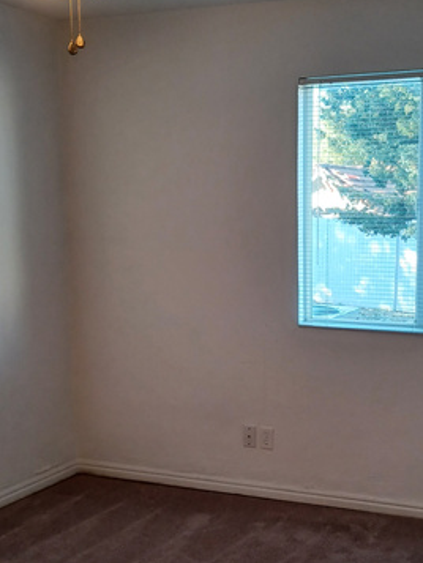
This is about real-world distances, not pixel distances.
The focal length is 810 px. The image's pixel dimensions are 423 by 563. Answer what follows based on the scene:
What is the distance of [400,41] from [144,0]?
1196 millimetres

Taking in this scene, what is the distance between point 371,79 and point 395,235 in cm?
71

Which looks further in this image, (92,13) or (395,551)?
(92,13)

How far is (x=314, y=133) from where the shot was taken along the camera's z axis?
3.83m

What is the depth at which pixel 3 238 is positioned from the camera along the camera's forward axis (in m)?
4.09

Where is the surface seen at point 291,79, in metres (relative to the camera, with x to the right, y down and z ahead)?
(0.38, -0.94, 3.85)

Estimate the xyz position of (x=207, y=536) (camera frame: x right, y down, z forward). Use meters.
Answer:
(-0.02, 1.14, 3.57)

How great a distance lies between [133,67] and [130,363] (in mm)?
1526

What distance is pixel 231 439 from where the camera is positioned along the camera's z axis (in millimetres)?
4128

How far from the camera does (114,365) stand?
4.42 m

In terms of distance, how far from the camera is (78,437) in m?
4.57

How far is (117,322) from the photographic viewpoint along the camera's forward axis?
4.39 m

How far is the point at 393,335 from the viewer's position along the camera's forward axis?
145 inches

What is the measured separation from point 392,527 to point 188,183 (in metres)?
1.93

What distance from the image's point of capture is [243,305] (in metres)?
4.04

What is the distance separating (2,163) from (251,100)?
1245 millimetres

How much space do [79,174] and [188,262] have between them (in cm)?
79

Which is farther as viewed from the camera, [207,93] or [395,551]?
[207,93]

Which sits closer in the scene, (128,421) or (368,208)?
(368,208)

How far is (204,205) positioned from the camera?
4.10 meters

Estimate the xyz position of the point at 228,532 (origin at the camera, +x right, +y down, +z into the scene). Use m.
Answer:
(0.07, 1.13, 3.61)
